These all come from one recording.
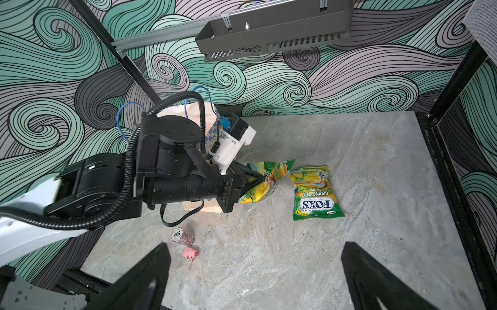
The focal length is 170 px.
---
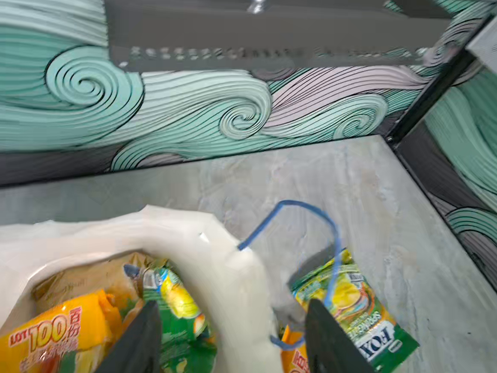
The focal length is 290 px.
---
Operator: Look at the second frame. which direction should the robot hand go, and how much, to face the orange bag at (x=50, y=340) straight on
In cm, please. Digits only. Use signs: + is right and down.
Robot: (-20.5, 24.5)
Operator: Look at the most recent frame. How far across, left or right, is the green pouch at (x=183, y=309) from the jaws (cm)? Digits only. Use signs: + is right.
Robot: -5.0
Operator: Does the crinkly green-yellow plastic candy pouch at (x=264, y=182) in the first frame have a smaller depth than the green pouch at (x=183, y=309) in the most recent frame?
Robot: No.
